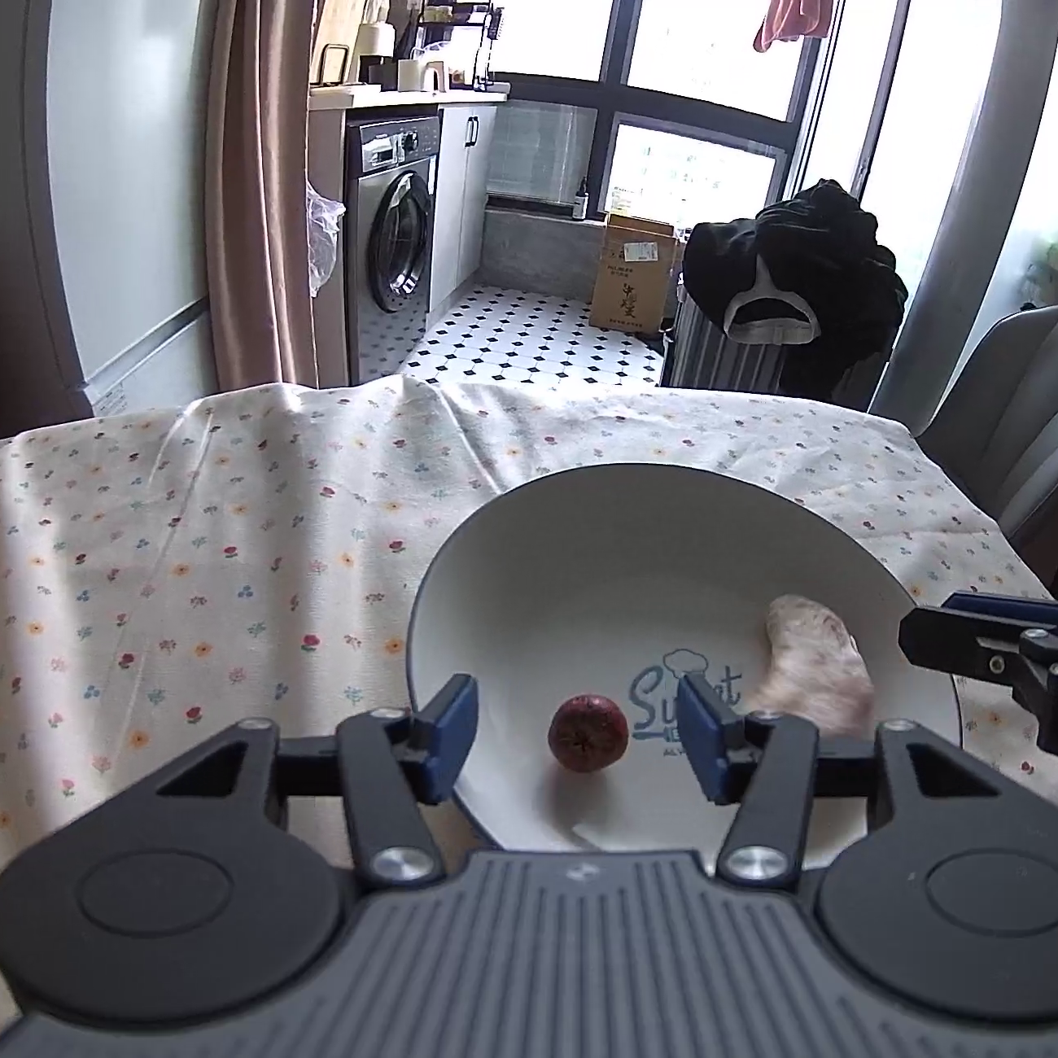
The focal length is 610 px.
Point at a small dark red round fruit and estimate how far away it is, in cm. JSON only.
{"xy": [588, 731], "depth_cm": 18.9}
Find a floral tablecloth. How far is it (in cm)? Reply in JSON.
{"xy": [181, 570], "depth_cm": 23.5}
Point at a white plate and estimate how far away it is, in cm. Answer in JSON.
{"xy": [670, 522], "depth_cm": 27.2}
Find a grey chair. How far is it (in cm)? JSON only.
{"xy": [1052, 424], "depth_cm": 79.1}
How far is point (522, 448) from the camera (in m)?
0.344
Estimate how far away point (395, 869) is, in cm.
5.8
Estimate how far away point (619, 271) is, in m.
2.207
